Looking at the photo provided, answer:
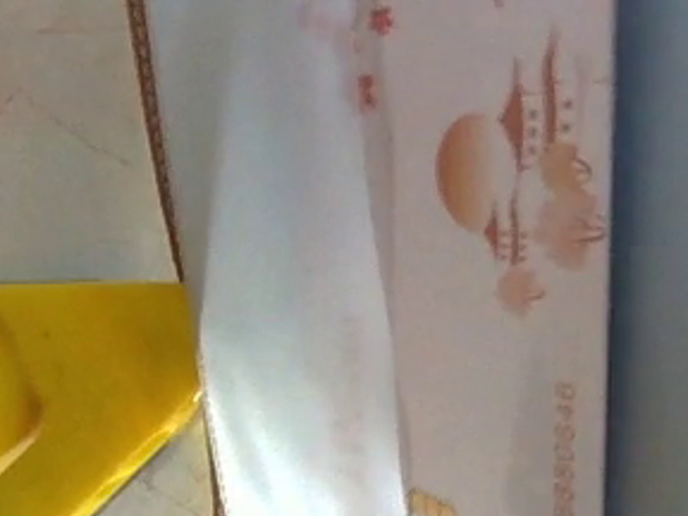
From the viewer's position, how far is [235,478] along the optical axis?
15.3 cm

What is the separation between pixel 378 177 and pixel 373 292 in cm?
1.5

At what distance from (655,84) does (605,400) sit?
0.03 metres

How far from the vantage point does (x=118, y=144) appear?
199 mm

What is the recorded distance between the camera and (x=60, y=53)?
218mm

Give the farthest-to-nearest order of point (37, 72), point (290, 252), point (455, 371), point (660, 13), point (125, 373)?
point (37, 72) → point (125, 373) → point (290, 252) → point (455, 371) → point (660, 13)

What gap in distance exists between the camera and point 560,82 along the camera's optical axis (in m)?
0.09

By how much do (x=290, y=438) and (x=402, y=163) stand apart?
48mm

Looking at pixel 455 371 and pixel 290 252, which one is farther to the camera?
pixel 290 252

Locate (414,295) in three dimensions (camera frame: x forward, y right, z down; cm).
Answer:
(11.3, 0.9, 0.4)

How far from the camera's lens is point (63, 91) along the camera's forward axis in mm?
219

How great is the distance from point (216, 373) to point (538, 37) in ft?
0.27

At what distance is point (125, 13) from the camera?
7.51 inches

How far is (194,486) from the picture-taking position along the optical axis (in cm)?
18.7

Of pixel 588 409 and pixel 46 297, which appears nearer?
pixel 588 409

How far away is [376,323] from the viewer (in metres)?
0.12

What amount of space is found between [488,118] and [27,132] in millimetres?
165

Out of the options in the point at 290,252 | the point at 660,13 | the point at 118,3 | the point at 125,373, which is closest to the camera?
the point at 660,13

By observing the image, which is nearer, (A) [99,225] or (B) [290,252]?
(B) [290,252]

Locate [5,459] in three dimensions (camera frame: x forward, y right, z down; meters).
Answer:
(0.103, -0.035, 0.021)

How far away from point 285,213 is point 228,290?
0.02m

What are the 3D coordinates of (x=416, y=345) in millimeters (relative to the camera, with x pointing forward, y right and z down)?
(114, 9, 11)

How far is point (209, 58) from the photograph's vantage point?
0.14 meters
